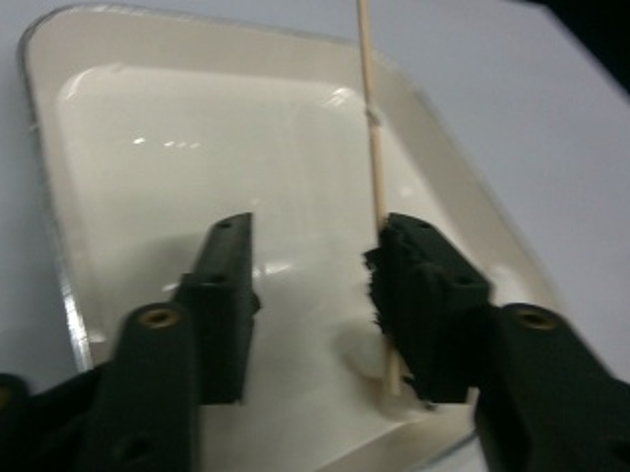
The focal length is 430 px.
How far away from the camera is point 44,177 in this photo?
90 mm

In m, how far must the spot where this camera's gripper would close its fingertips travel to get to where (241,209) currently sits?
0.04

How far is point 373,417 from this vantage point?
11.7 cm

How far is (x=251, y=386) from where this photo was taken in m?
0.10

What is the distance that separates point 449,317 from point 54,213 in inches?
3.19

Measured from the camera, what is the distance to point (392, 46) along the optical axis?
25.0 centimetres

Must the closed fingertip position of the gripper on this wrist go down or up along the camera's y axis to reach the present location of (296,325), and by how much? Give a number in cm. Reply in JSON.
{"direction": "down", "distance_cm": 1.8}

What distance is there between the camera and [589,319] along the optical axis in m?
0.20

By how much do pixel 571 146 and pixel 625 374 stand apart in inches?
6.43

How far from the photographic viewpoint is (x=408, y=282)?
80mm

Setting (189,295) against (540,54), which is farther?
(540,54)

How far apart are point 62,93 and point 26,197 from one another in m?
0.04

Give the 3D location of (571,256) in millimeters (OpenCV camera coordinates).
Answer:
(124, 10, 217)

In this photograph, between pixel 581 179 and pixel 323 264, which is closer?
pixel 323 264

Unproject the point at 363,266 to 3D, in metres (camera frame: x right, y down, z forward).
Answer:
(0.016, 0.010, 0.145)

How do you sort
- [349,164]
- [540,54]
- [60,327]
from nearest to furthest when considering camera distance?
[60,327], [349,164], [540,54]

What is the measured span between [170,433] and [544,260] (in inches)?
7.76

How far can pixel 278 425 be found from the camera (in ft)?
0.34

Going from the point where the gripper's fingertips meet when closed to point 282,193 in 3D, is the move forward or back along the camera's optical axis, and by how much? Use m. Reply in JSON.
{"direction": "forward", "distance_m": 0.031}

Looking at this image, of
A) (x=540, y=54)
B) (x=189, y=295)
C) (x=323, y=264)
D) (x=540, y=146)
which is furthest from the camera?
(x=540, y=54)

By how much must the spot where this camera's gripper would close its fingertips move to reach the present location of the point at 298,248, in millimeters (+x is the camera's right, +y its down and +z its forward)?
(-6, -4, 22)

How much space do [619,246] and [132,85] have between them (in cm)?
25.7

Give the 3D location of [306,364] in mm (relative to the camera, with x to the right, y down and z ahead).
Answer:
(-3, 35, 116)

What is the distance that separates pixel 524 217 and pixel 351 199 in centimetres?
10.4

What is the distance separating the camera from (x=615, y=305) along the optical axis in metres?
0.21

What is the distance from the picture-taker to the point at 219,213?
129mm

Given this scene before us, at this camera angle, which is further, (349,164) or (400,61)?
(400,61)
